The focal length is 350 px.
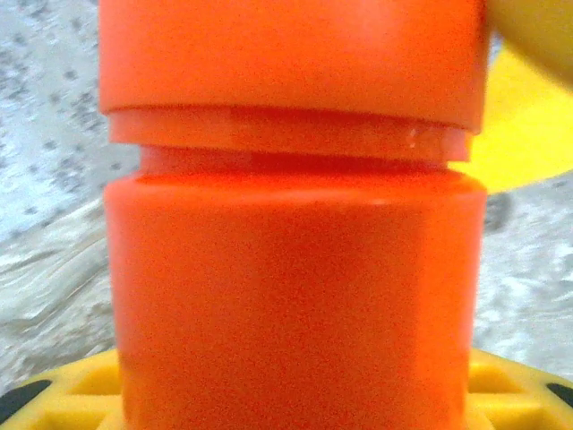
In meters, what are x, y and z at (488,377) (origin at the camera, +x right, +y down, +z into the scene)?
(0.038, 0.031, 0.067)

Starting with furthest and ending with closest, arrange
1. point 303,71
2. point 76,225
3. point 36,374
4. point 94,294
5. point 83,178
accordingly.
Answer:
point 83,178
point 76,225
point 94,294
point 36,374
point 303,71

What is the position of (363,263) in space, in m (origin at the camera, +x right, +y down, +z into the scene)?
(0.009, 0.006, 0.045)

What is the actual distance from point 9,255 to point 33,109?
6.68 inches

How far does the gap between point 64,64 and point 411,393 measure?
0.484 m

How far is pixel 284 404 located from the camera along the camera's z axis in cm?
4.8

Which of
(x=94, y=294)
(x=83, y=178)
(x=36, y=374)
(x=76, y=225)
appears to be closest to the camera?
(x=36, y=374)

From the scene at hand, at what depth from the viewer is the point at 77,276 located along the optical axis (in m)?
0.373

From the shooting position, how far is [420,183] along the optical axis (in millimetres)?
47

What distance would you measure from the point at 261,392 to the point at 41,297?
401 mm

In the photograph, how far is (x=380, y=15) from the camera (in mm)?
42

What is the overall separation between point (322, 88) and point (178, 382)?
0.146 ft

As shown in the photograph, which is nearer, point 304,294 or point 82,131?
point 304,294

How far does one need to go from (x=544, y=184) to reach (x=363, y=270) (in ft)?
1.631

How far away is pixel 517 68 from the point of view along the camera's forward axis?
0.301ft

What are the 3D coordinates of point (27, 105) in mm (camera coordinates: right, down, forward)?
(-293, -122, 386)

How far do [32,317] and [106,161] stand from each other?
221 millimetres

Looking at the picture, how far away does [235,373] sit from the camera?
0.156 feet

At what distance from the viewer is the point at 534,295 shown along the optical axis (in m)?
0.323

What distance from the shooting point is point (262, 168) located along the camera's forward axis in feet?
0.151

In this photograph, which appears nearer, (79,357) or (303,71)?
(303,71)

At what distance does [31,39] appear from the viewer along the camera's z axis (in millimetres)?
366

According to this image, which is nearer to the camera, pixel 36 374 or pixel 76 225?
pixel 36 374
